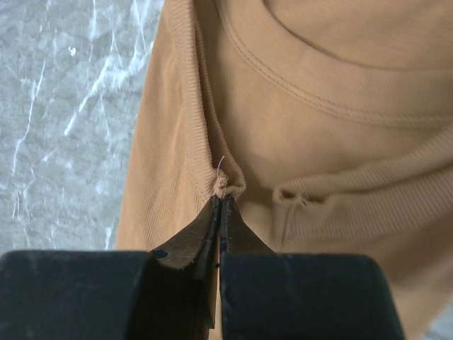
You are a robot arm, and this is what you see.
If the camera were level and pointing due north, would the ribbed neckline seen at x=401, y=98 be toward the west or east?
east

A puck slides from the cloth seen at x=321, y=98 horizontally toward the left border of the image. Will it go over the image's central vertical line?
yes

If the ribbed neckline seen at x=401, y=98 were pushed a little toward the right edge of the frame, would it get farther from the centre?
yes

